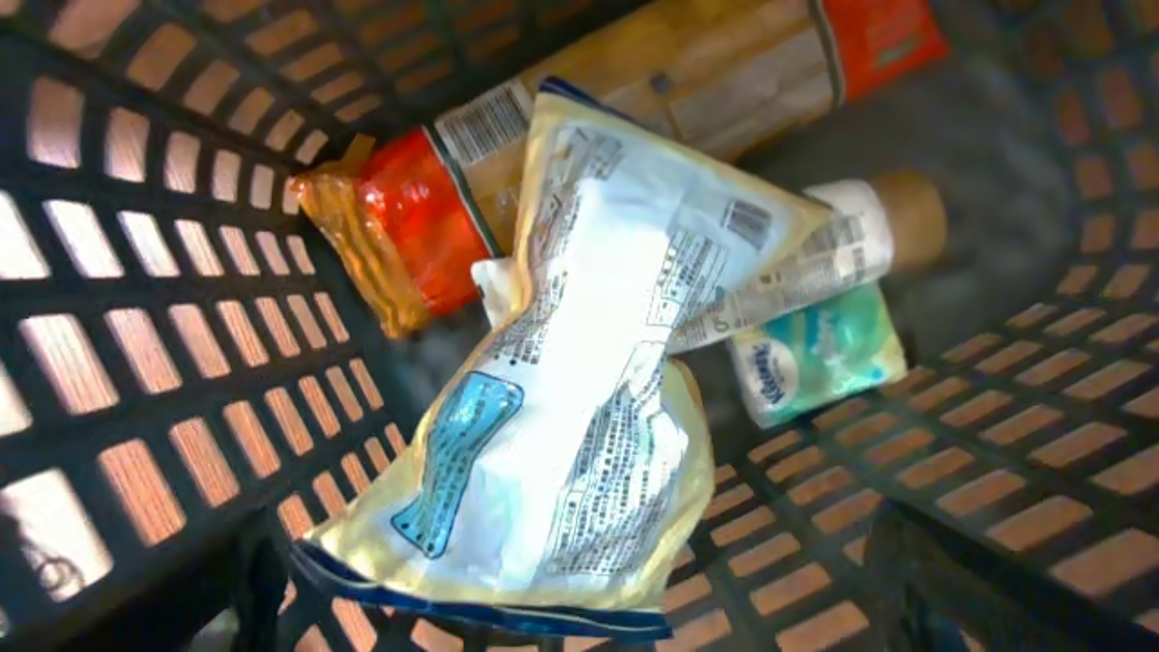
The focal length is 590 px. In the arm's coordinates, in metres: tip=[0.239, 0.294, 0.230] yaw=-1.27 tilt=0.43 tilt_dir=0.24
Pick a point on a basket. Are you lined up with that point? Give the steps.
Basket: pixel (214, 399)
Where the gripper would land: (570, 430)
Offset right in the image ≈ -0.110 m
Offset up in the image ≈ 0.008 m
Image right, in the arm's axes = (cos(yaw), sin(yaw)) = (cos(-1.27), sin(-1.27)) = (0.296, -0.955)
Image up, in the arm's axes = (-sin(yaw), cos(yaw)) = (0.955, 0.296)
Move = offset right * image right + offset up * image up = -0.110 * (0.296, -0.955) + 0.008 * (0.955, 0.296) = (-0.025, 0.107) m
Target = tip + move = (0.239, 0.294) + (-0.025, 0.107) = (0.214, 0.401) m
Distance to move = sqrt((-0.025)^2 + 0.107^2) = 0.110 m
Lined up (within 0.02 m)? 0.110 >= 0.02, so no
